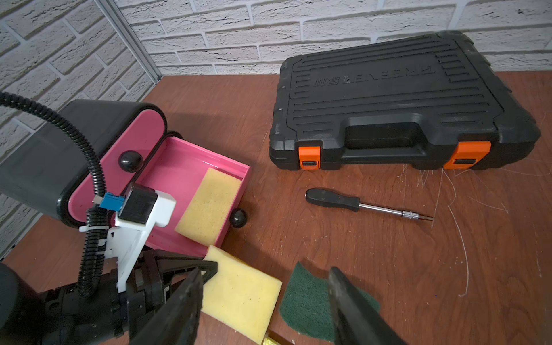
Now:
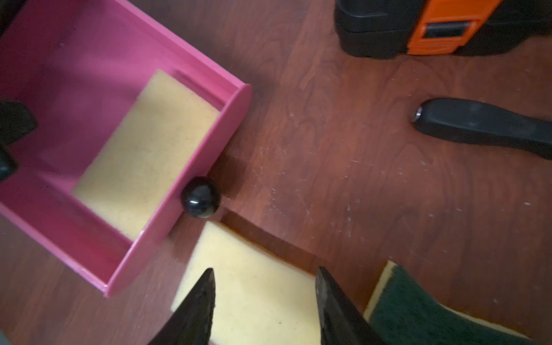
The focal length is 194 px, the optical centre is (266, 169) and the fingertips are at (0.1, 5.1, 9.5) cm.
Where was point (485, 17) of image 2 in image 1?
[319, 160]
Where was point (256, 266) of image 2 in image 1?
[237, 270]
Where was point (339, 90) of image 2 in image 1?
[277, 184]
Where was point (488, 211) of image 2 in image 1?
[336, 236]
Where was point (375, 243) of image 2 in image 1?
[293, 256]
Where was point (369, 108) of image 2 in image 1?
[290, 192]
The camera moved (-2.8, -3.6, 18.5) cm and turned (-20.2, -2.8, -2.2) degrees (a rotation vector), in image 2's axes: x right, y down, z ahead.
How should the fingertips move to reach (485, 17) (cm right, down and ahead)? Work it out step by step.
In image 1: (319, 160)
Lens distortion: small
Corrected for the turn = (319, 160) rotated by (20.2, 2.8, 2.2) degrees = (336, 89)
Disparity in x = 336 − 485 = -149 px
Pixels from centre = 336 − 266 = 70 px
Depth = (focal length × move right − pixels from centre × move ahead) / disparity = (194 × (-2.8) − 70 × 18.5) / (-149) = (-543.2 − 1295) / (-149) = -1838.2 / (-149) = 12.3 cm
Right of the camera ≈ 14.0 cm
Down from the camera ≈ -9.0 cm
From the fingertips = (right, down, depth) − fingertips = (14.0, -9.0, 12.3) − (0.1, 5.1, 9.5) = (13.9, -14.1, 2.8) cm
Between the fingers? no
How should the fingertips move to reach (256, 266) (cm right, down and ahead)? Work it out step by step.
In image 1: (237, 270)
Lens distortion: small
Corrected for the turn = (237, 270) rotated by (20.2, 2.8, 2.2) degrees = (247, 193)
Disparity in y = 193 − 266 = -73 px
Pixels from centre = 193 − 169 = 24 px
Depth = (focal length × move down − pixels from centre × move ahead) / disparity = (194 × (-3.6) − 24 × 18.5) / (-73) = (-698.4 − 444) / (-73) = -1142.4 / (-73) = 15.6 cm
Right of the camera ≈ -0.8 cm
Down from the camera ≈ 7.3 cm
From the fingertips = (right, down, depth) − fingertips = (-0.8, 7.3, 15.6) − (0.1, 5.1, 9.5) = (-0.9, 2.2, 6.1) cm
Between the fingers? no
